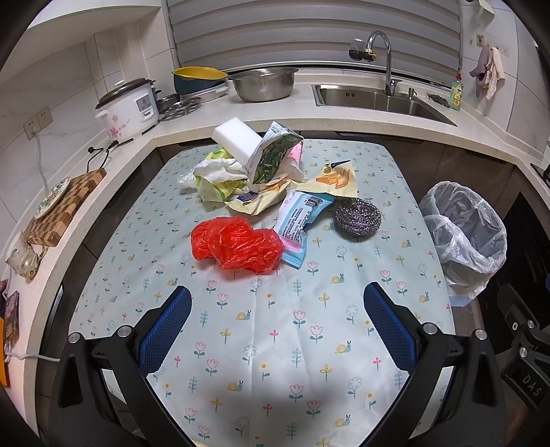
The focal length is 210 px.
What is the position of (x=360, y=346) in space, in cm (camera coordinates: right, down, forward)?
(10.3, 15.0, 21.2)

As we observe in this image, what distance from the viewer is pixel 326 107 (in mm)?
591

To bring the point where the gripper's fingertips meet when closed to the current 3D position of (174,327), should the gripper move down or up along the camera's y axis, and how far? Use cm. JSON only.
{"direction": "down", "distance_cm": 1.7}

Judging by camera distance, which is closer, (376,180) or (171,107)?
(376,180)

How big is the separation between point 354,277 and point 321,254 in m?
0.061

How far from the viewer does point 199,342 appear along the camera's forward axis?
0.237 metres

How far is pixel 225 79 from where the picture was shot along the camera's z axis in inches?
33.95

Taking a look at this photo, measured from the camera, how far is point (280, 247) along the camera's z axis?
0.277 meters

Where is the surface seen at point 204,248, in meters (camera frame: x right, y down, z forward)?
(-0.101, 0.036, 0.289)

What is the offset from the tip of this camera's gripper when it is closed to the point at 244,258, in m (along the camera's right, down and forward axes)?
(-0.040, 0.011, 0.137)

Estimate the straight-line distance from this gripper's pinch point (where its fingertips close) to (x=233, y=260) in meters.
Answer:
0.145

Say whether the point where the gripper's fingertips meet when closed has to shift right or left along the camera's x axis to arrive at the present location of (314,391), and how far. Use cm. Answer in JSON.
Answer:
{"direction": "right", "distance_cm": 4.5}

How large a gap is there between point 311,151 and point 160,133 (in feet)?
1.722

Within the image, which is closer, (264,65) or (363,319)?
(363,319)

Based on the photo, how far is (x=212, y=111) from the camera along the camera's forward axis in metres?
0.694

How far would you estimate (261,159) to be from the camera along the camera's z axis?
0.347m

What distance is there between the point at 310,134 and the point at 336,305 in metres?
0.488

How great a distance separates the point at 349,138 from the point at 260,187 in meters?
0.347

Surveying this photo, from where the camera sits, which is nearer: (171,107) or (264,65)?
(171,107)

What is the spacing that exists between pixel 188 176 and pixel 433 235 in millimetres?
525

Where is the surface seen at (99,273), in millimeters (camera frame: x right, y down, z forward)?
(-376, 107, 327)

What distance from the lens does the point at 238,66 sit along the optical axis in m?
0.903

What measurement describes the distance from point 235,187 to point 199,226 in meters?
0.150

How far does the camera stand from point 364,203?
0.331m

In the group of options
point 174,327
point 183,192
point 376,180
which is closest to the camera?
point 174,327

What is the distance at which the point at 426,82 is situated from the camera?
792 mm

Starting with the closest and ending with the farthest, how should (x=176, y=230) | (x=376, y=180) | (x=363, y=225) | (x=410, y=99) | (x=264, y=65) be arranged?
(x=363, y=225), (x=176, y=230), (x=376, y=180), (x=410, y=99), (x=264, y=65)
